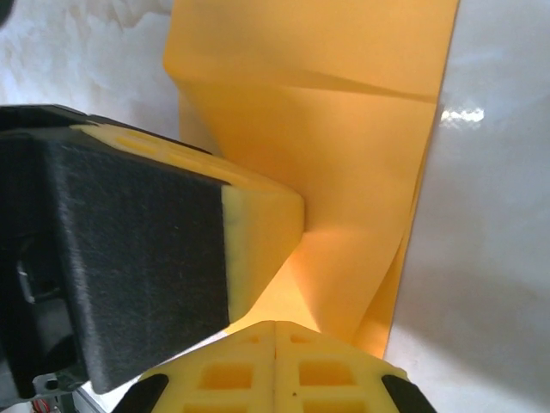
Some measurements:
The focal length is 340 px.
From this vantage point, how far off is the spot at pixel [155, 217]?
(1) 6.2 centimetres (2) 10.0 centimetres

(1)

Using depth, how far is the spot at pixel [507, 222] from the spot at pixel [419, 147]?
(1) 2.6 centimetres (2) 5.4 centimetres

(1)

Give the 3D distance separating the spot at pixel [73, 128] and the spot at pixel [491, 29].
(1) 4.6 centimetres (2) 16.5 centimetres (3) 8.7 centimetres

(3)

